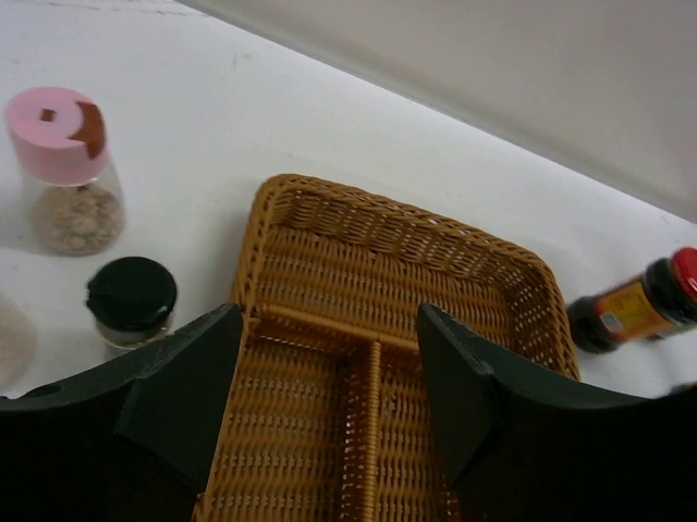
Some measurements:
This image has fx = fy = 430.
[request] closer to camera: the pink-lidded jar at (73, 196) or the black-lidded jar at (132, 293)?
[reply] black-lidded jar
[request] Estimate the actual length of the pink-lidded jar at (73, 196). Use centimetres. Digits only.
[reply] 11.5
